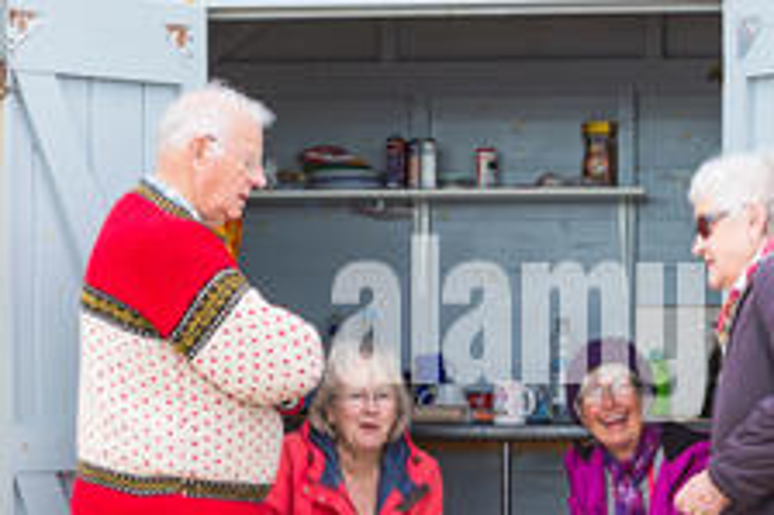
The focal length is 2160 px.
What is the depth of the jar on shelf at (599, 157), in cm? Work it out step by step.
Edges: (600, 119), (600, 186)
Real span ≈ 22.8 cm
Span in the image = 186 - 119 = 67 px
Depth = focal length × real span / span in the image = 2160 × 22.8 / 67 = 735.0 cm
